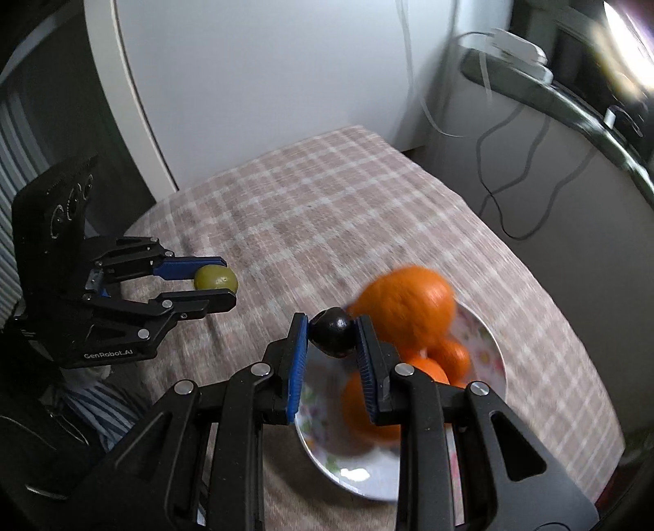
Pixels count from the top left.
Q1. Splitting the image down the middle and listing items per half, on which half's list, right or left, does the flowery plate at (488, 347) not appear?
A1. left

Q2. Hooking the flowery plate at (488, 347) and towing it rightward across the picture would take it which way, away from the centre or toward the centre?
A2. away from the centre

